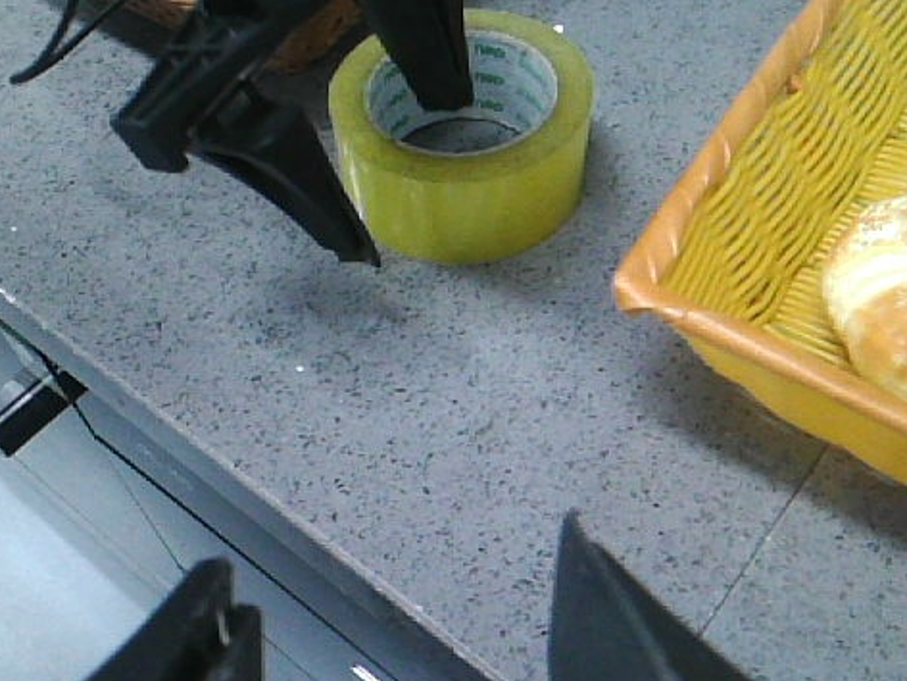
In the plane at right angles to the fingers, the tool must move to align with the yellow basket at (871, 104) by 203mm right and 31mm up.
Measured along the approach axis, the fingertips are short of the brown wicker basket at (170, 4) by 373mm.
The off-center distance of the brown wicker basket at (170, 4) from the gripper centerline is 103mm left.
In the photo, the tape at (477, 206) is found to the right of the gripper.
Ignoring sideways offset, the yellow basket at (871, 104) is ahead of the fingertips along the gripper's pointing direction by 321mm.
